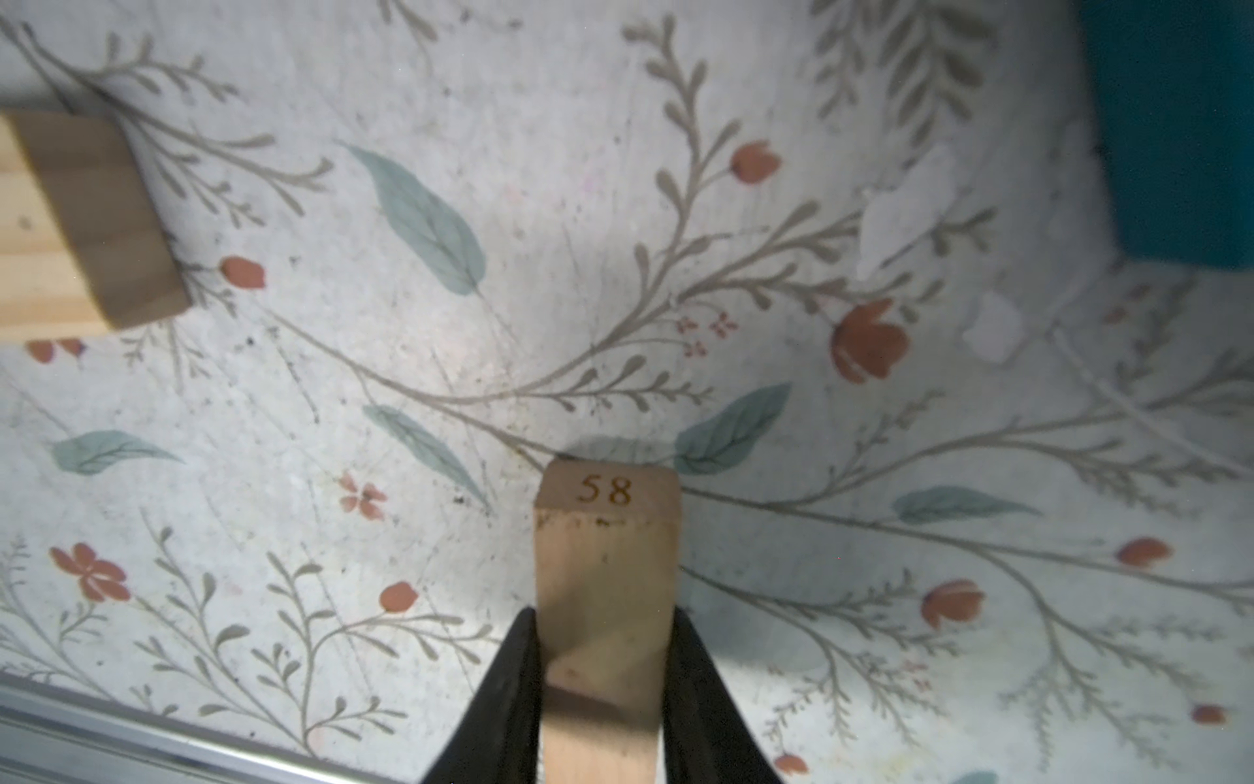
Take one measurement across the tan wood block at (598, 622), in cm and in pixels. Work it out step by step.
Actual size ≈ 2.4 cm
Edge pixels: (537, 622), (672, 622)
Size in the image = 672 - 537 = 135 px
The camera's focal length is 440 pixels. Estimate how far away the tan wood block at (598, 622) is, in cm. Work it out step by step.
Distance = focal length · actual size / size in the image = 440 · 2.4 / 135 = 7.8 cm
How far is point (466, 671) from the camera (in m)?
0.11
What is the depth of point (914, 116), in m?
0.06
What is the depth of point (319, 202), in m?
0.07
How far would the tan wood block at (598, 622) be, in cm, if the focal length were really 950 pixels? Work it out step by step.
Distance = focal length · actual size / size in the image = 950 · 2.4 / 135 = 16.9 cm
